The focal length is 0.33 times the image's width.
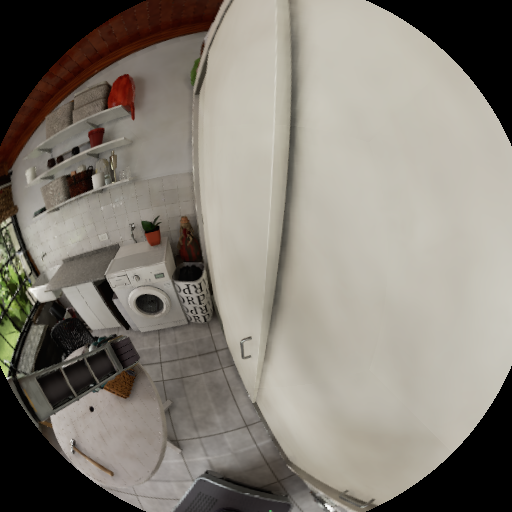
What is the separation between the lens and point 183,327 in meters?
1.650

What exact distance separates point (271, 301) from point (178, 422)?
151.0 centimetres

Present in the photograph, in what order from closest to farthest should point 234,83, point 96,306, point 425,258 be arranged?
1. point 425,258
2. point 234,83
3. point 96,306

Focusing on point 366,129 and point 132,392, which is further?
point 132,392

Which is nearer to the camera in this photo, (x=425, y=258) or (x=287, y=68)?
(x=425, y=258)

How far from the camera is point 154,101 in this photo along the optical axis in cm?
89.2

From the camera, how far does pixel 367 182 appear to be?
10.5cm

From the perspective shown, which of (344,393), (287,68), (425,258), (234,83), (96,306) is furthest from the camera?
(96,306)

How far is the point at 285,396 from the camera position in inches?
14.50

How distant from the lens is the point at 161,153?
123.0 cm

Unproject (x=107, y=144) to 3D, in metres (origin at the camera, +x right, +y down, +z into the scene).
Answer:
(-1.203, -0.904, 0.754)

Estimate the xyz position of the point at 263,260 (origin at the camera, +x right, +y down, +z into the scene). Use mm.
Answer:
(12, 7, 260)

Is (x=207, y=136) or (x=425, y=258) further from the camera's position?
(x=207, y=136)

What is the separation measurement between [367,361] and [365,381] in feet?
0.106

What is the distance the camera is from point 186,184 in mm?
1500

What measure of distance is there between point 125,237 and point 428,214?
209.3 cm

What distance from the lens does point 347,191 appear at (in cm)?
12.7

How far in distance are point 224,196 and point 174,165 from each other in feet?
4.554

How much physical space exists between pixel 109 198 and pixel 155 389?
1723 millimetres

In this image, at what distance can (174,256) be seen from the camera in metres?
1.837

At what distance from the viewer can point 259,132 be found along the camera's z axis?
0.184 meters

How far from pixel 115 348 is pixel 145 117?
72.02 inches

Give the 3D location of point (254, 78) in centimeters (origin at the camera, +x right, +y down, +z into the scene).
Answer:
(-0.2, -26.5, 14.9)
